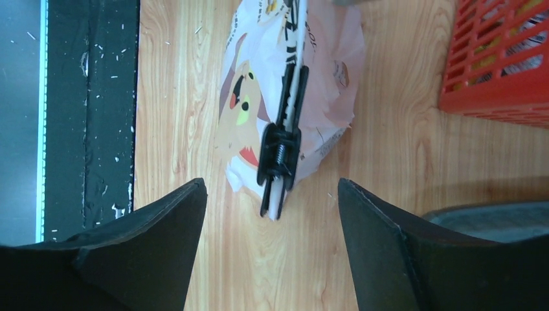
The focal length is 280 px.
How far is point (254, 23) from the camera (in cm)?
23.3
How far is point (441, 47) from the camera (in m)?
0.330
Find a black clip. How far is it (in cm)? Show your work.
Pixel: (281, 142)
Opposite edges: (262, 138), (300, 143)
Size in the image = sqrt((300 - 262)^2 + (143 - 138)^2) = 38 px
True size: about 2.4 cm
Distance = focal length * true size / size in the image = 280 * 2.4 / 38 = 17.7 cm
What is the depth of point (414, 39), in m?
0.332
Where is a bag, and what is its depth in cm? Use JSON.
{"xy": [257, 53], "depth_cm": 20.8}
